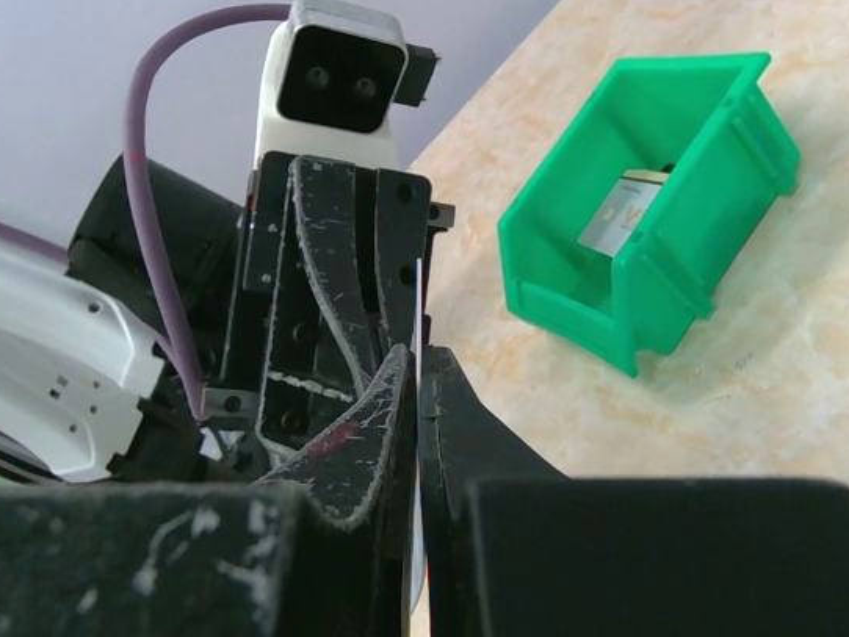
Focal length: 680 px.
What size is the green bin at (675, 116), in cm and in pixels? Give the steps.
True span ≈ 18.8 cm
Edge pixels: (560, 334), (748, 54)
Apparent span = √((748 − 560)² + (334 − 54)²) = 337 px
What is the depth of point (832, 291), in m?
0.340
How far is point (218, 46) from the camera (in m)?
0.702
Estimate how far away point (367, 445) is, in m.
0.090
